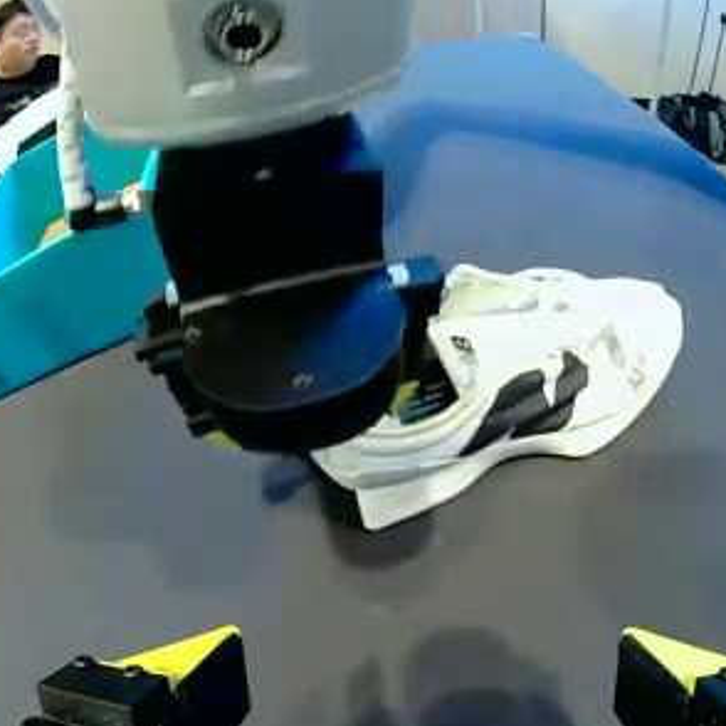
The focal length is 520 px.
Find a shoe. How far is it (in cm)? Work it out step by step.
Position in the image: (546, 359)
Endpoints: (454, 270), (520, 454)
Span in the image = sqrt((520 - 454)^2 + (454 - 270)^2) = 195 px
Real span: about 12.2 cm
Depth = focal length * real span / span in the image = 520 * 12.2 / 195 = 32.5 cm
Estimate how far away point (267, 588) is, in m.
0.33
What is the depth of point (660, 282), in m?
0.44
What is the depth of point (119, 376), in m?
0.43
